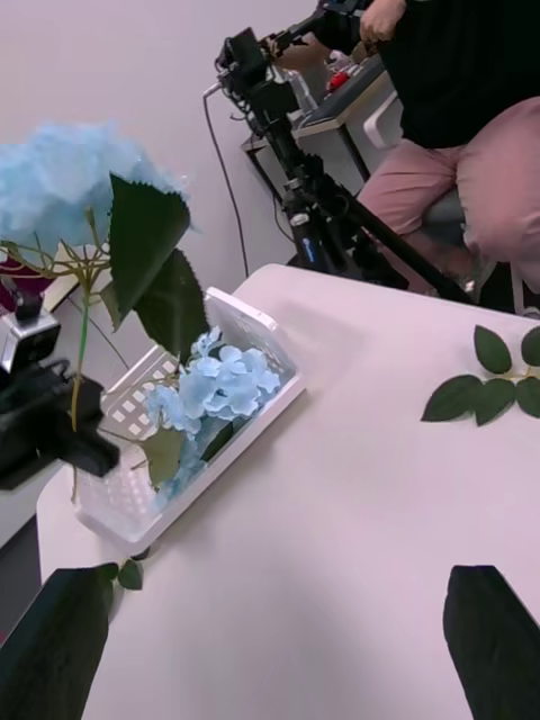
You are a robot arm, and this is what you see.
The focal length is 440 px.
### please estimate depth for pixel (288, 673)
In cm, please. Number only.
40.4

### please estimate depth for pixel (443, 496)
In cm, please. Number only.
42.9

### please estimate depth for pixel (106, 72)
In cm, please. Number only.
194.7

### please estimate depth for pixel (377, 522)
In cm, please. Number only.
45.2

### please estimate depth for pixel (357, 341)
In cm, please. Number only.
66.0

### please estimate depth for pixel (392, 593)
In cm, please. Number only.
39.8

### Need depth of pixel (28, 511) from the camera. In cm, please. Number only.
245.5

